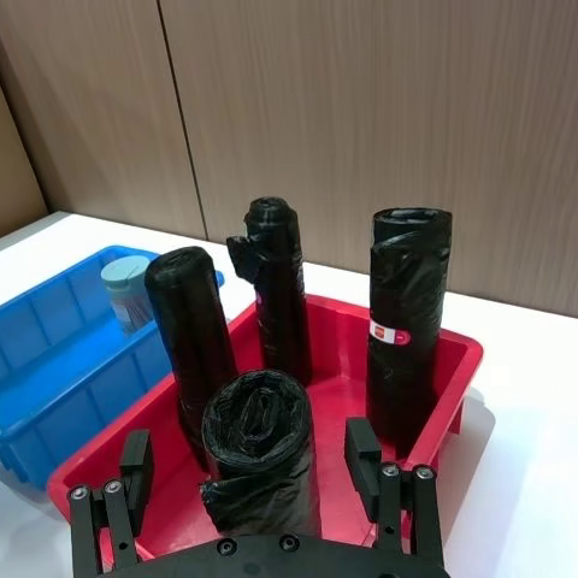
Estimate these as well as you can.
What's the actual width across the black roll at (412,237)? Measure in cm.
roughly 4.1 centimetres
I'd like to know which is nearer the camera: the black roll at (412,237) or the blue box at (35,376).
the black roll
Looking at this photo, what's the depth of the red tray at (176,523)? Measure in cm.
roughly 31.6 centimetres
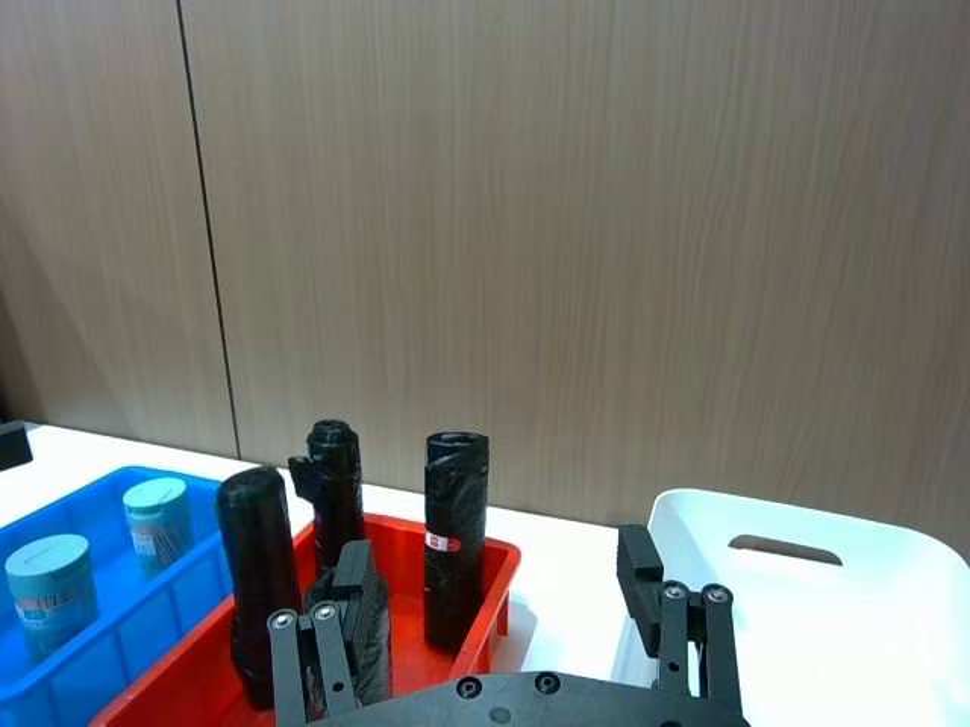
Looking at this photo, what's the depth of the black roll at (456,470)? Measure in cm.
roughly 41.6 centimetres
